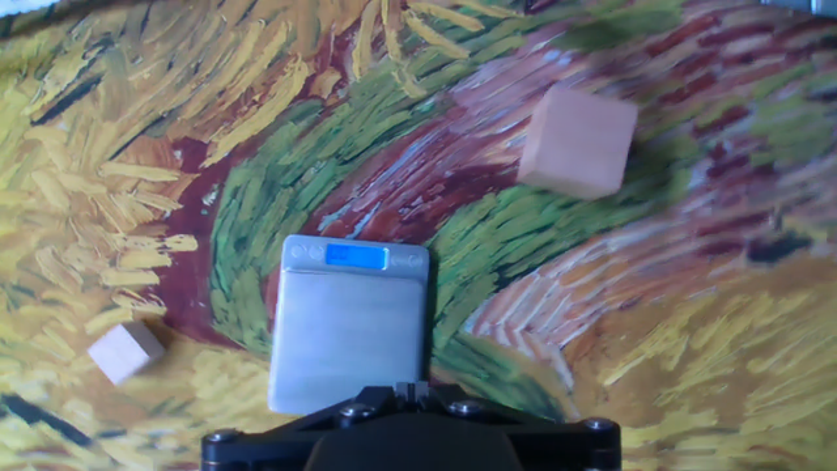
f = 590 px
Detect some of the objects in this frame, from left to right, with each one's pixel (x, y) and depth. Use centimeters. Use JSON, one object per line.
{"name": "silver digital scale", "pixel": [351, 315], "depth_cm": 42.0}
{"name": "pink block", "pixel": [577, 144], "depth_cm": 38.3}

